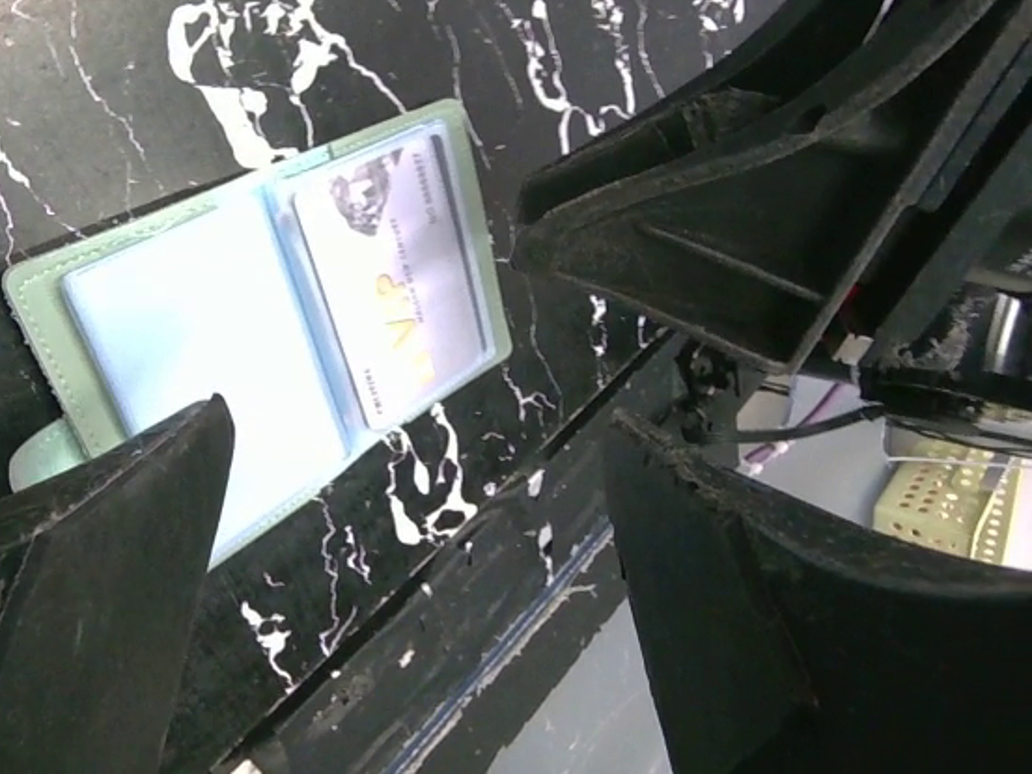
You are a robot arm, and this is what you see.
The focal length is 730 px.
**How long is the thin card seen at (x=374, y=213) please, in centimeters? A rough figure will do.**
Approx. 9 centimeters.

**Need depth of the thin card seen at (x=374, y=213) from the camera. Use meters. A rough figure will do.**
Approx. 0.24 meters.

